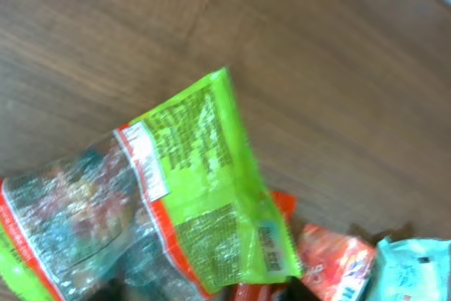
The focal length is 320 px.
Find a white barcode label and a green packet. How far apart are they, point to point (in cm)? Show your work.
White barcode label: at (137, 135), depth ≈ 17.8 cm
Green packet: at (150, 209), depth ≈ 19.0 cm
Offset across the image ≈ 4.2 cm
Depth offset = 19.0 - 17.8 = 1.2 cm
Straight-line distance = √(offset across the image² + depth offset²) = √(4.2² + 1.2²) = 4.4 cm
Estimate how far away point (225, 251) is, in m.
0.209
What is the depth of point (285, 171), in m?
0.245
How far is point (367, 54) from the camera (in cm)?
26.3
